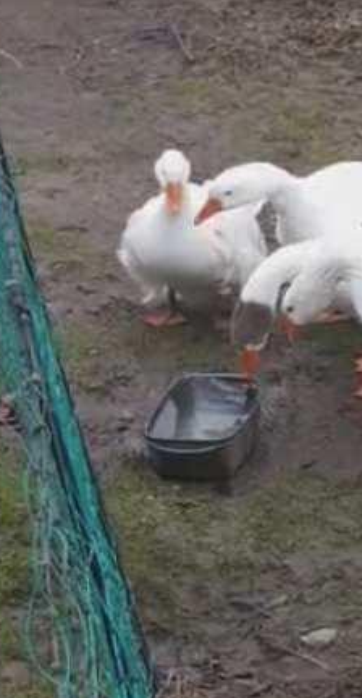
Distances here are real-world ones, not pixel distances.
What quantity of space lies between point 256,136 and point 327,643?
3519 mm

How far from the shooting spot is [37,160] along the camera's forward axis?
22.1ft

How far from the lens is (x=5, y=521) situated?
4194 millimetres

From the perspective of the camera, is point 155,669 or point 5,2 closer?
point 155,669

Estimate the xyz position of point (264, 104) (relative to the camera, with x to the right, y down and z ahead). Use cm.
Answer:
(38, -112, 722)

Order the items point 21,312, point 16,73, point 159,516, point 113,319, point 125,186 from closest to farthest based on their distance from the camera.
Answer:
point 21,312 < point 159,516 < point 113,319 < point 125,186 < point 16,73

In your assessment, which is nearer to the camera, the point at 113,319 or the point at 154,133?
the point at 113,319

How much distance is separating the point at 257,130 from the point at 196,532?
312 centimetres

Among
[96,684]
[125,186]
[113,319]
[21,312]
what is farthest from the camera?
[125,186]

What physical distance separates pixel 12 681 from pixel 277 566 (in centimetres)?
77

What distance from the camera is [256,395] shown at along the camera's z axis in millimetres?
4688

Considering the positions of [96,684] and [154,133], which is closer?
[96,684]

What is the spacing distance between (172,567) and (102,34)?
4.92 metres

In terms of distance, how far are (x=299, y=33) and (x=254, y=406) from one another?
405 centimetres

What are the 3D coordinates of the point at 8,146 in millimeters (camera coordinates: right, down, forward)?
(-751, -886, 6900)

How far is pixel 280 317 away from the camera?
4.76 meters

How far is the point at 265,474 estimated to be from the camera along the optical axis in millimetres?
4431

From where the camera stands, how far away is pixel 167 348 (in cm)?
514

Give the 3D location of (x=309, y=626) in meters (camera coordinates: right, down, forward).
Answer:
(0.31, 0.66, 3.79)

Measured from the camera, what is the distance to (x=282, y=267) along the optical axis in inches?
181

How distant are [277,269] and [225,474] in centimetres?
65

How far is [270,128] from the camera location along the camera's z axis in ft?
22.7

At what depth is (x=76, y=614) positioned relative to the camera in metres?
2.61
